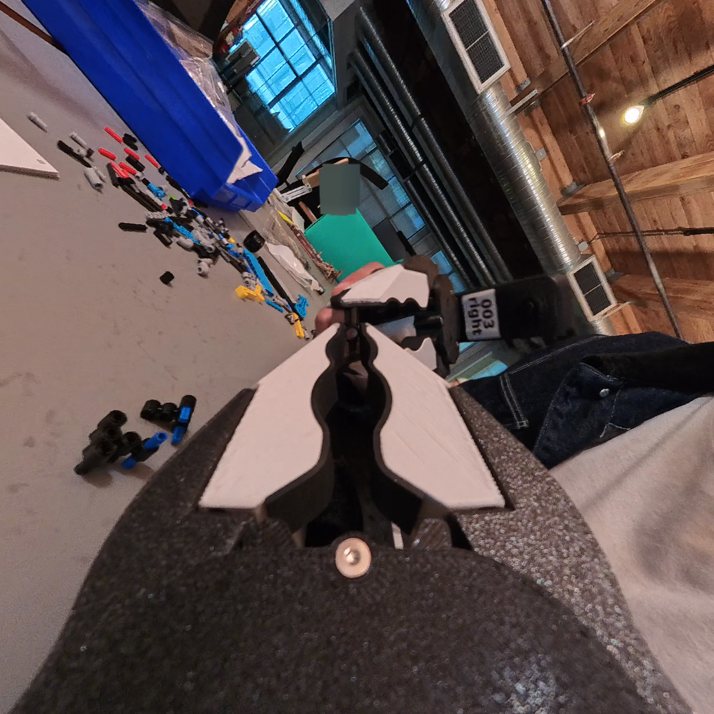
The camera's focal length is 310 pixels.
Which is more close to camera, the spot at pixel x=5, y=489 or the spot at pixel x=386, y=25?
Answer: the spot at pixel x=5, y=489
Which is more close to camera, the spot at pixel x=503, y=274 or the grey table located at x=66, y=326?
Answer: the grey table located at x=66, y=326
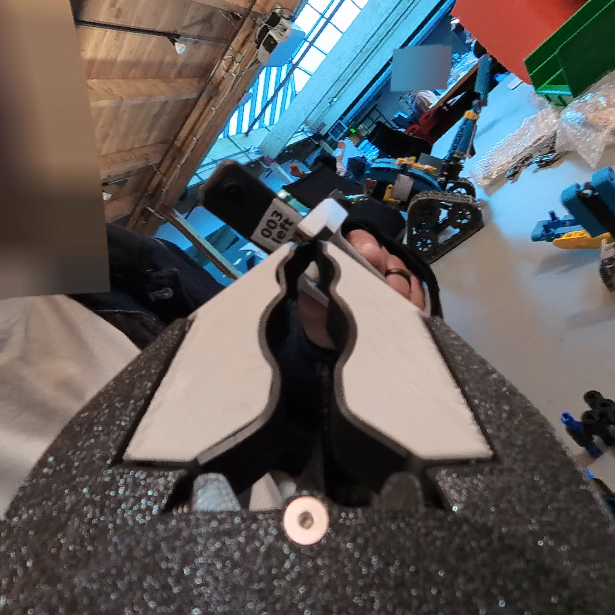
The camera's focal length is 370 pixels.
Which is more close to camera, the spot at pixel x=146, y=247 or the spot at pixel x=64, y=334?
Answer: the spot at pixel x=64, y=334
Which is more close to camera, the spot at pixel x=594, y=481 or the spot at pixel x=422, y=220?
Answer: the spot at pixel x=594, y=481
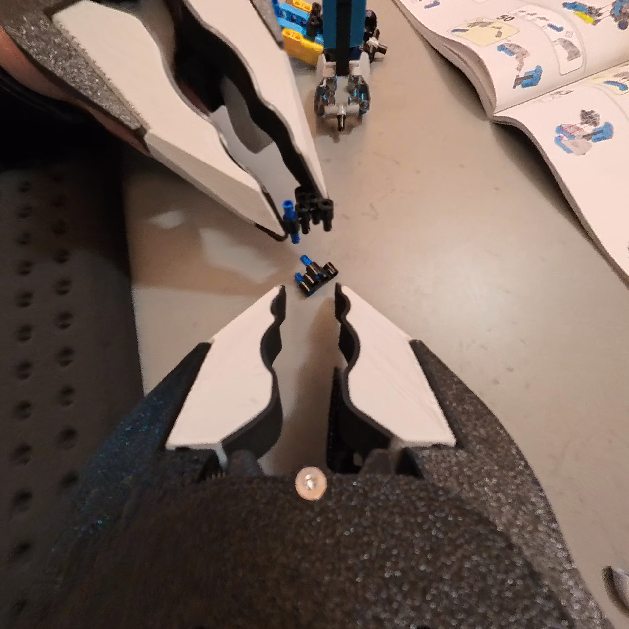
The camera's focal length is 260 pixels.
Which is more close to camera, the spot at pixel x=414, y=362 or the grey desk located at x=425, y=272?
Answer: the spot at pixel x=414, y=362
Which is more close to camera, the spot at pixel x=544, y=140 or the spot at pixel x=411, y=44?
Answer: the spot at pixel x=544, y=140
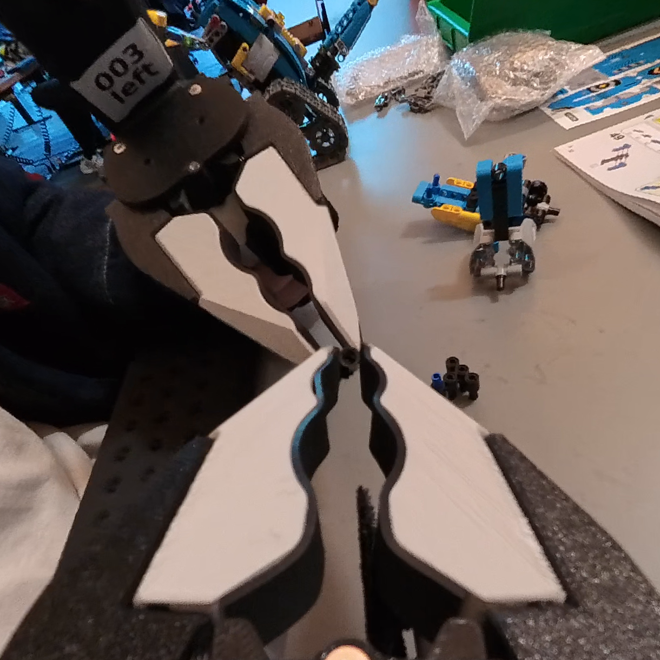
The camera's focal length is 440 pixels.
Which is more close to camera, the spot at pixel x=370, y=395 or the blue-yellow sub-assembly located at x=491, y=213?
Answer: the spot at pixel x=370, y=395
Which is more close to camera, the spot at pixel x=316, y=64 or the spot at pixel x=209, y=272?
Answer: the spot at pixel x=209, y=272
